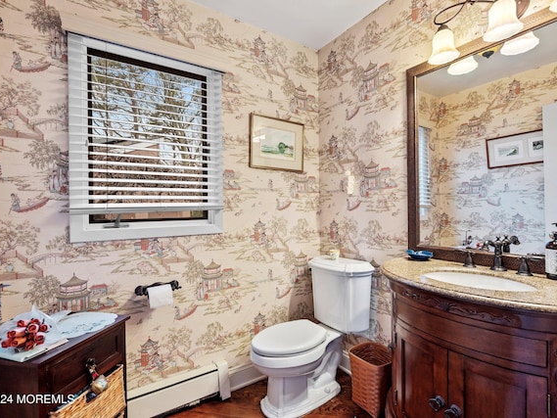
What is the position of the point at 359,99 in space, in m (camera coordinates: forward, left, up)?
(2.14, -0.62, 0.83)

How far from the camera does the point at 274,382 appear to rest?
1.74 meters

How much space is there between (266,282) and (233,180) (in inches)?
32.2

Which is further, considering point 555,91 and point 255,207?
point 255,207

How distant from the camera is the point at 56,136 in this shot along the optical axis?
5.17 ft

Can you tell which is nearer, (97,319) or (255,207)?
(97,319)

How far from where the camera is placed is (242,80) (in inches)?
84.0

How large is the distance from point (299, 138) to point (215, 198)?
2.91ft

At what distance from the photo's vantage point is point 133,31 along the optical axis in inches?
69.7

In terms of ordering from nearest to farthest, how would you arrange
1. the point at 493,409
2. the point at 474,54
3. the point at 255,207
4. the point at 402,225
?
the point at 493,409, the point at 474,54, the point at 402,225, the point at 255,207

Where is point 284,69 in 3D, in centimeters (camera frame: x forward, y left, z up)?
(233, -5, 113)

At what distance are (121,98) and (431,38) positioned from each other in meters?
1.90

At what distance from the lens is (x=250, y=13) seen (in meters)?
2.05

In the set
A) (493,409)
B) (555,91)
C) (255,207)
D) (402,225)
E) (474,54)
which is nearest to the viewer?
(493,409)

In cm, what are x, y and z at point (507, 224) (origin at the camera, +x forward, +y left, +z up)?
(139, -115, -8)

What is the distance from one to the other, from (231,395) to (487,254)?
1.83 meters

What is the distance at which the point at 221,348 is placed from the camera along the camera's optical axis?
2.02 metres

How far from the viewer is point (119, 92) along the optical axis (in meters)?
1.78

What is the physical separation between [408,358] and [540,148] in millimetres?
1149

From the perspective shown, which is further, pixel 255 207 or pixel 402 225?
pixel 255 207

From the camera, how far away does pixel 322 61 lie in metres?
2.49

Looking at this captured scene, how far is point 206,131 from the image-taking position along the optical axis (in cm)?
207

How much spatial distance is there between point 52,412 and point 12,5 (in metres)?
1.87
